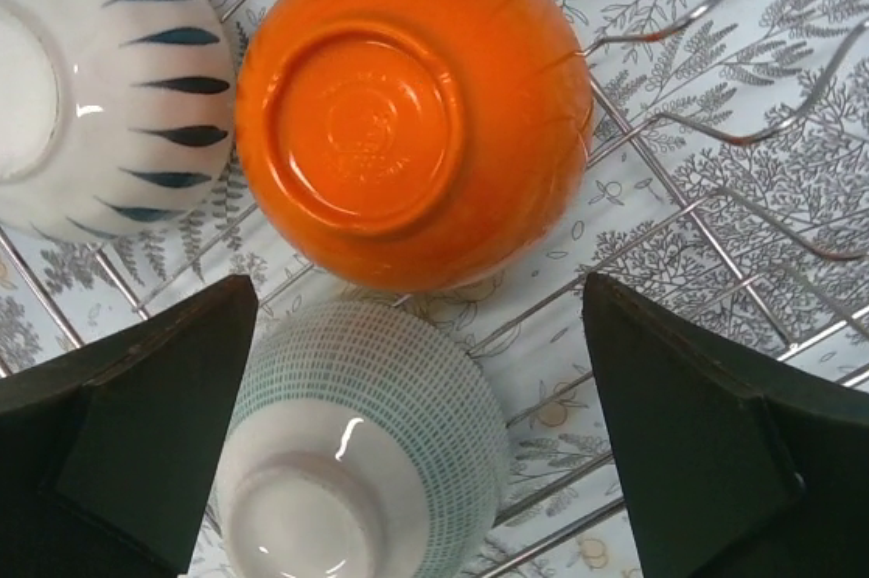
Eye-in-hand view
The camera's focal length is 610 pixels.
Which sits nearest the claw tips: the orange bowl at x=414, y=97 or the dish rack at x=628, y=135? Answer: The orange bowl.
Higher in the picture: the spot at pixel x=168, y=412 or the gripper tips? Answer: The gripper tips.
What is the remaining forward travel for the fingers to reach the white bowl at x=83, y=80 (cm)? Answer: 6.2 centimetres.
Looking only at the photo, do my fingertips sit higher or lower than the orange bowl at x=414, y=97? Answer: Lower.
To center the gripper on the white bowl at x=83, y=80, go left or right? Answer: Left.
